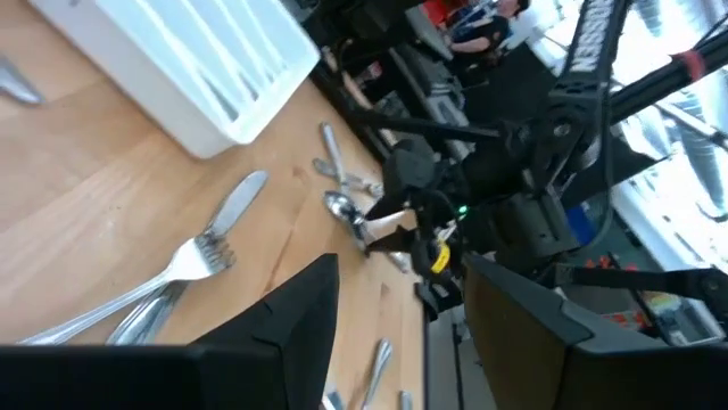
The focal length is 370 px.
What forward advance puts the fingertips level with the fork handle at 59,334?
0.047 metres.
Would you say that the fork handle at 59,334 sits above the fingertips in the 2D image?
No.
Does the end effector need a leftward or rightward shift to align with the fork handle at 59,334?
Left.
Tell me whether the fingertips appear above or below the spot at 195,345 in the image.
Above.
